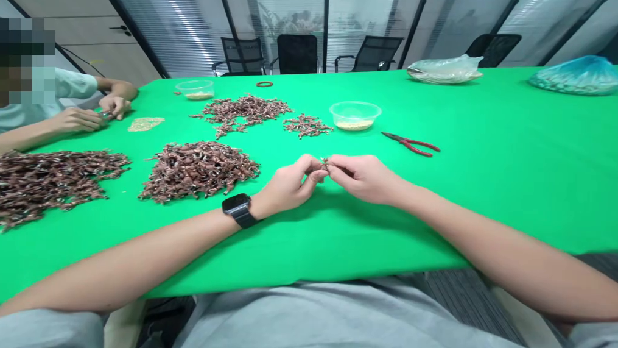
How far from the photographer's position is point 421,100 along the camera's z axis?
74.0 cm

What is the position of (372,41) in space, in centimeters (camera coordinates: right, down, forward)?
(65.3, -182.1, 177.3)

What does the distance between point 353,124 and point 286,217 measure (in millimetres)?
364

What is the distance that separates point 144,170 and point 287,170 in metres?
0.361

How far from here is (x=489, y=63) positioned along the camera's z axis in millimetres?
1345

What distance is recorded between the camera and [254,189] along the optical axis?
0.382m

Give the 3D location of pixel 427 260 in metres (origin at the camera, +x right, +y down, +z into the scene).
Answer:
(0.167, 0.159, 0.286)

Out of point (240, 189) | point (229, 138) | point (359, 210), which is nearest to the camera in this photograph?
point (359, 210)

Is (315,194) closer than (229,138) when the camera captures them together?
Yes

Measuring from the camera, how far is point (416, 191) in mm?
261

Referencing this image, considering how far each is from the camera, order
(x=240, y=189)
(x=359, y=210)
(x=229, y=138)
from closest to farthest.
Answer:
(x=359, y=210) → (x=240, y=189) → (x=229, y=138)

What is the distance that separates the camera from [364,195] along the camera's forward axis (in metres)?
0.263

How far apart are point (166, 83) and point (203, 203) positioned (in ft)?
3.296

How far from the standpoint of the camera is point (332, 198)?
0.343 metres

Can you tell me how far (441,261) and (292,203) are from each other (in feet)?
0.772

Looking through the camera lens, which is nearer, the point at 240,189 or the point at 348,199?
the point at 348,199

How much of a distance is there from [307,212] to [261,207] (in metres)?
0.077

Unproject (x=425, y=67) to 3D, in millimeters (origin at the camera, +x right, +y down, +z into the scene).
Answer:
(540, -654, 806)

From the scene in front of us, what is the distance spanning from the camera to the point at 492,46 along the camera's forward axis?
122.5cm

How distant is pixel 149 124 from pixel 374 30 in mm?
5358

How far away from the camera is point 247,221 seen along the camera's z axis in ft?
0.940

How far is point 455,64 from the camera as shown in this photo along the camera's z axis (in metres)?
0.783
